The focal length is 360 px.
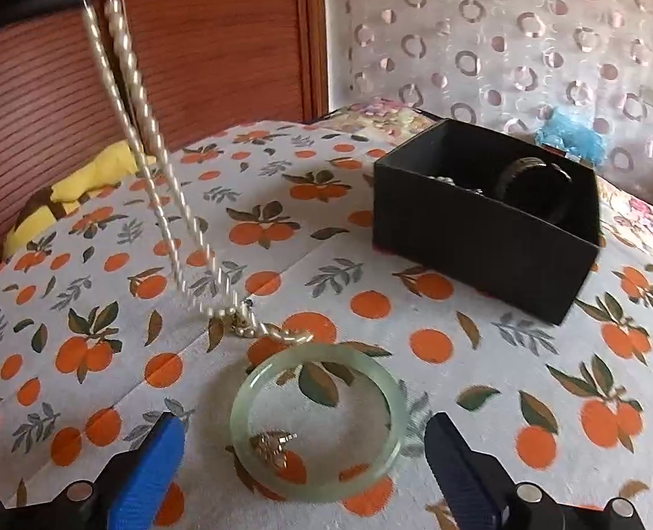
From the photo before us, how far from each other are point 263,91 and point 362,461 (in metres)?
1.211

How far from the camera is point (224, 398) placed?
5.74 inches

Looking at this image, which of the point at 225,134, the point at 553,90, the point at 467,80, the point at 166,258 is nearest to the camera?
the point at 166,258

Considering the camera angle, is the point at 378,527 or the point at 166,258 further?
the point at 166,258

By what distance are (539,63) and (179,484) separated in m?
2.126

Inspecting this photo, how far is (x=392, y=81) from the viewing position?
197.4 cm

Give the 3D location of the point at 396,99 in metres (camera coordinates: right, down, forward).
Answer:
(0.431, -1.024, 2.033)

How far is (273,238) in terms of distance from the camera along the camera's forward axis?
23.6cm

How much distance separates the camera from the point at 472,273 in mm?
191

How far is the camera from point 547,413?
132mm

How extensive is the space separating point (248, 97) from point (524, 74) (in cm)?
145.6

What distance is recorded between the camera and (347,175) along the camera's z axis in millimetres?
307

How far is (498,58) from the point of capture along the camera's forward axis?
61.12 inches

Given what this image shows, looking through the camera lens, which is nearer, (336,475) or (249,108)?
(336,475)

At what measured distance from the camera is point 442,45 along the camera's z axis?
5.510 ft

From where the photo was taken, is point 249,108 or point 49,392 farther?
point 249,108

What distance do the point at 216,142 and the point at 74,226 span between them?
0.624 feet

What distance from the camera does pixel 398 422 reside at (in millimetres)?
136

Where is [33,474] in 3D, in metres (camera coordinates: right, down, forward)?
(-0.140, 0.093, 0.107)

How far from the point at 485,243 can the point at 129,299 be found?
0.206 m

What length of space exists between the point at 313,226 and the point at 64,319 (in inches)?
7.01

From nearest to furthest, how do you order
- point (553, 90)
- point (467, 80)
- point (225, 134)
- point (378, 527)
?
point (378, 527) → point (225, 134) → point (553, 90) → point (467, 80)

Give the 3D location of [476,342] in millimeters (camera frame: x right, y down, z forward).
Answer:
(75, 36, 166)
